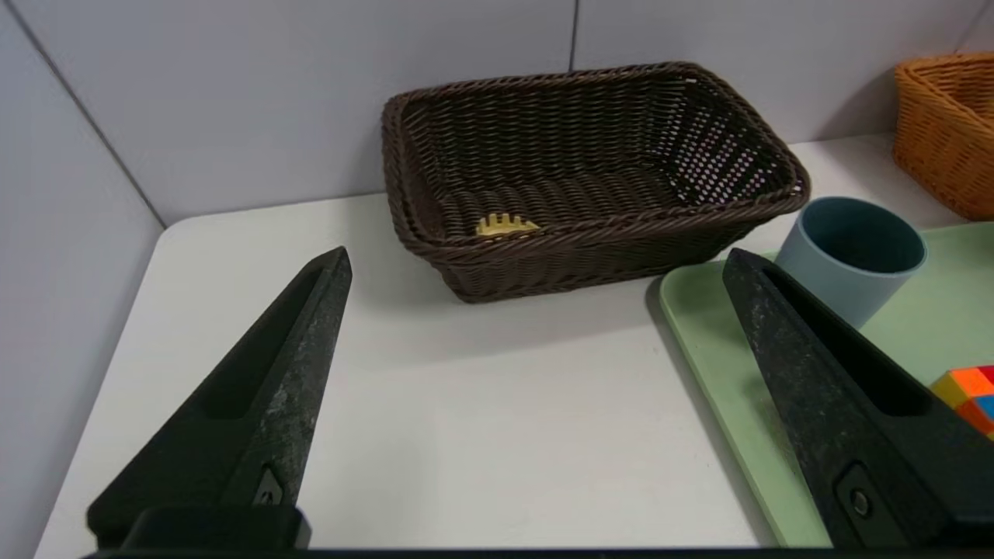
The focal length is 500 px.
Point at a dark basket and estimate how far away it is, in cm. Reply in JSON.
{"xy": [630, 156], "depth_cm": 50.1}
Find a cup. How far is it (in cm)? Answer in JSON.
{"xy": [854, 251], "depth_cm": 33.9}
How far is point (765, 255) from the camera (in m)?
0.420
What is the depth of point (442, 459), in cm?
32.4
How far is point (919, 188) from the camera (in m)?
0.498
